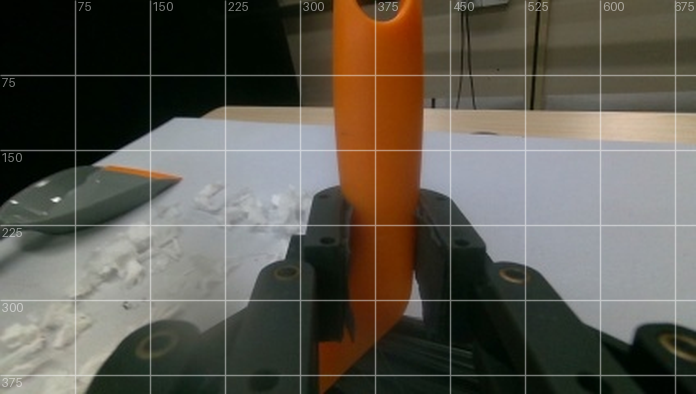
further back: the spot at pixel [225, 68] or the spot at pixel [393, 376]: the spot at pixel [225, 68]
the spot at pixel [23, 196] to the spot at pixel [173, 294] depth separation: 16 cm
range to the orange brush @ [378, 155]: 8 cm
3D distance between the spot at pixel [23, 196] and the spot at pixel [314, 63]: 140 cm
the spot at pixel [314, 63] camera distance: 166 cm
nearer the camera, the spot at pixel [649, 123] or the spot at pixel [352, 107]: the spot at pixel [352, 107]
